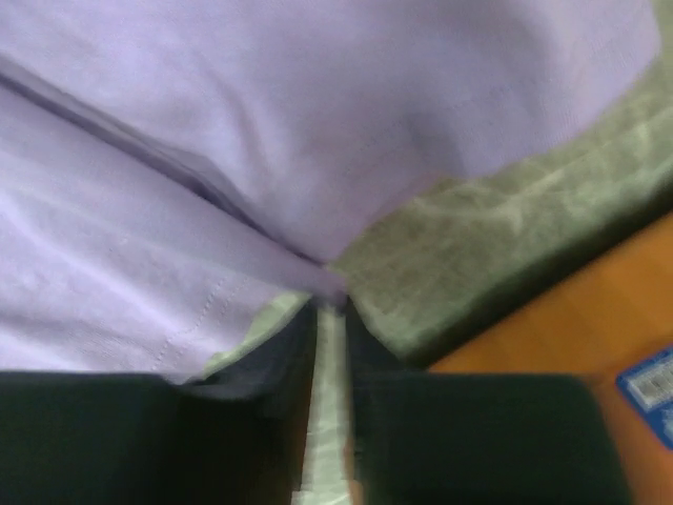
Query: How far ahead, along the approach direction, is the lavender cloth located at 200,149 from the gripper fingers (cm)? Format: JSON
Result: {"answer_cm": 0.9}
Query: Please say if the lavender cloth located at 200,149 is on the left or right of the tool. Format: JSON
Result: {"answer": "left"}
